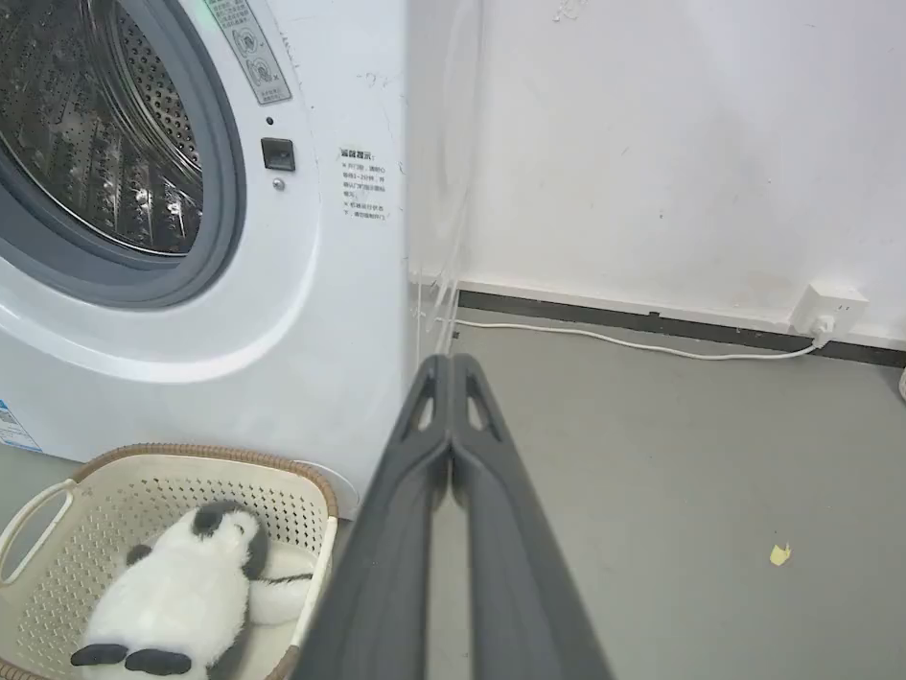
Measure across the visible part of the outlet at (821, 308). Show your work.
Actual span ≈ 10.8 cm
Endpoints: (798, 303), (858, 318)
Span in pixels = √((858 - 798)² + (318 - 303)²) = 62 px
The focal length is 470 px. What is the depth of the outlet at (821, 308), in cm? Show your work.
Distance from the camera = focal length · actual span / span in pixels = 470 · 10.8 / 62 = 81.9 cm
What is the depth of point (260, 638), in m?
0.502
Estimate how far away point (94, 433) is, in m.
0.579
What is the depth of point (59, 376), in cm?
51.7
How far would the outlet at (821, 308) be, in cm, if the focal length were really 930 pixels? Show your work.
Distance from the camera = focal length · actual span / span in pixels = 930 · 10.8 / 62 = 162.0 cm
